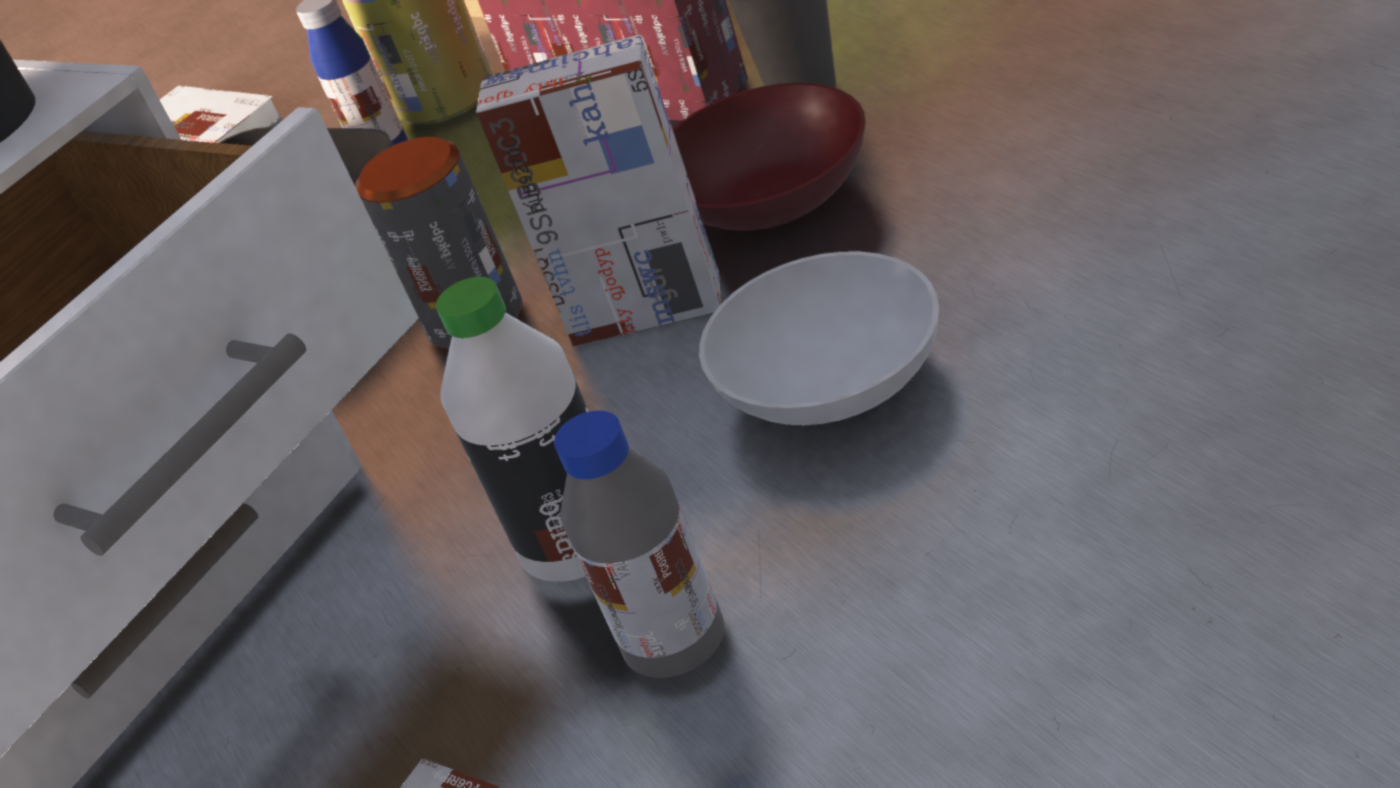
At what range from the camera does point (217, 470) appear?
2.253 ft

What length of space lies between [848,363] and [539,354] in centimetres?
20.4

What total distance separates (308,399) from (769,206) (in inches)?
13.58

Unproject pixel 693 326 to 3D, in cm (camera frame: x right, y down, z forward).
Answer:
(-0.4, -4.1, 95.5)

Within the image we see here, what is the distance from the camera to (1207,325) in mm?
831

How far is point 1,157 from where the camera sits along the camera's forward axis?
0.734m

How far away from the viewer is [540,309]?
101.4 centimetres

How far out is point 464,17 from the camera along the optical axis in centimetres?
123.2

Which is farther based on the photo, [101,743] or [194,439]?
[101,743]

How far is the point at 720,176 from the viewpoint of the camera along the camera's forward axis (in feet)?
3.485

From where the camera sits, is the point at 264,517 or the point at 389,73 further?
the point at 389,73

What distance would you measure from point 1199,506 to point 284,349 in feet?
1.378

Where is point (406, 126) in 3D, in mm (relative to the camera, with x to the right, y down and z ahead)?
(-235, -215, 1268)

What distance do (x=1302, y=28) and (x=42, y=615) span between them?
2.712ft

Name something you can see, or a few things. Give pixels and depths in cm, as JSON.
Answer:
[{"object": "bottle", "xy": [511, 420], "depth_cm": 74.7}]

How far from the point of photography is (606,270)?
3.074ft

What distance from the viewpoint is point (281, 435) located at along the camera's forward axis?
2.344ft

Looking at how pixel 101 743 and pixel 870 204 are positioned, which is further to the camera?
pixel 870 204
